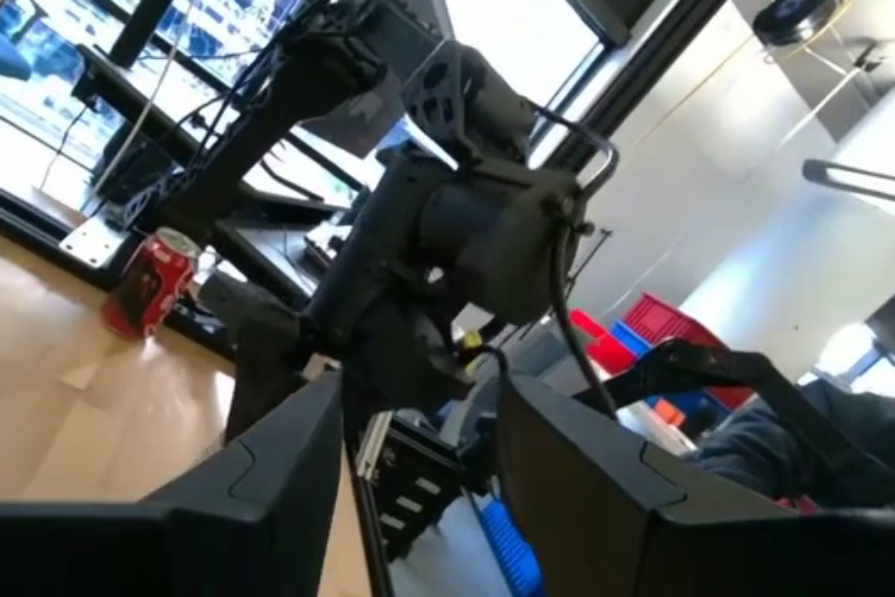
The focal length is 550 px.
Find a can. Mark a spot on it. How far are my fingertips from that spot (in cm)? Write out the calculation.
Where the fingertips would meet: pixel (420, 394), depth ≈ 11.0 cm
Can: pixel (163, 265), depth ≈ 58.7 cm
Forward = object depth − fingertip depth = 58.7 − 11.0 = 47.7 cm
Right of the fingertips ≈ -23.1 cm
Down from the fingertips ≈ -5.4 cm
Straight-line distance = √(forward² + right² + down²) = √(47.7² + (-23.1)² + (-5.4)²) = 53.3 cm
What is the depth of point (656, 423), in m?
2.019
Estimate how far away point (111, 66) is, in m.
1.005
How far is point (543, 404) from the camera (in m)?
0.087
